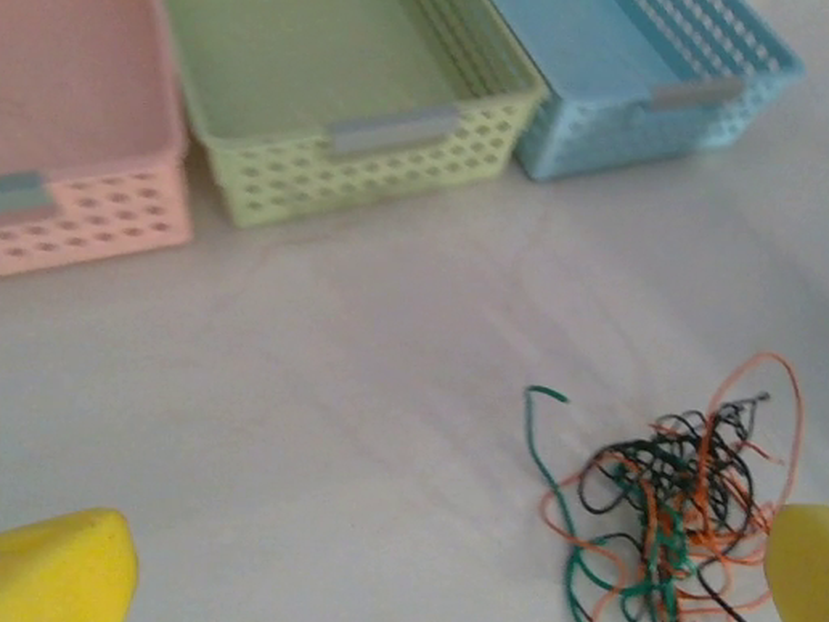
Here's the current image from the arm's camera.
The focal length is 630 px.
- If a curtain were drawn across the photo starting from the left edge, would the pink basket at pixel (55,140) be hidden before the centre is? Return JSON.
- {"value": "yes"}
- Suppose two copies of the pink basket at pixel (55,140) slid sideways at the same speed in opposite directions. Which way, left or right, is the one that exits the photo last going? Return JSON.
- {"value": "right"}
